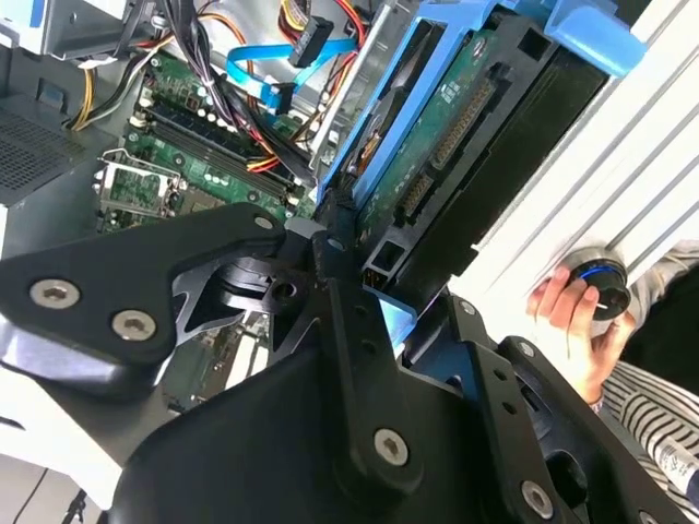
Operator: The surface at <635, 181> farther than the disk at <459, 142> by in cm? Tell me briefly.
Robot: About 32.1 cm.
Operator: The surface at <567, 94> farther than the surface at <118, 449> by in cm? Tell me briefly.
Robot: About 2.9 cm.
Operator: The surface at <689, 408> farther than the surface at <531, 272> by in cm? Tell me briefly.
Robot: About 16.9 cm.
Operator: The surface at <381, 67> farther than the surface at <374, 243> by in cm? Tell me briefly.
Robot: About 11.4 cm.
